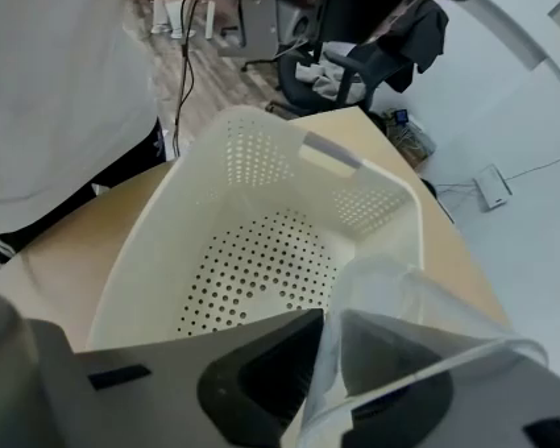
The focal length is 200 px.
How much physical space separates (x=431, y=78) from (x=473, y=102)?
1.231 ft

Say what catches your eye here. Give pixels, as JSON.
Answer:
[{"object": "cup", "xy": [420, 311]}, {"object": "basket", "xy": [165, 240]}]

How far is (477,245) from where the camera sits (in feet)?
3.266

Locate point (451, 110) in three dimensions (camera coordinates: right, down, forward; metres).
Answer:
(1.239, -0.871, 0.997)

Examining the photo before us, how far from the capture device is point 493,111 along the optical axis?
28.80 inches

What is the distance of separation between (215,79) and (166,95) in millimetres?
488

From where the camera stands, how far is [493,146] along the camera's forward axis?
33.26 inches

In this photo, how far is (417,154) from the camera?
125.0 cm

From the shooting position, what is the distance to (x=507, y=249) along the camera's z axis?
763 mm

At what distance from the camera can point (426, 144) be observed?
124.6 centimetres

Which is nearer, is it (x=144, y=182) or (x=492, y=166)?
(x=144, y=182)

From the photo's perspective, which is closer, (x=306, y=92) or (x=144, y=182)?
(x=144, y=182)

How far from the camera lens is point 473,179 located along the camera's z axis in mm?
1062

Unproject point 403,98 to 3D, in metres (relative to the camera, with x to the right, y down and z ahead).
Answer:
(0.988, -1.069, 1.262)

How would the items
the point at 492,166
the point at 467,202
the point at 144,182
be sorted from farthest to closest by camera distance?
the point at 467,202, the point at 492,166, the point at 144,182

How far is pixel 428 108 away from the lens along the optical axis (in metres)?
1.136

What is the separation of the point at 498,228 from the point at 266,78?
96.84 inches

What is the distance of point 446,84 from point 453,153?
1.798 ft
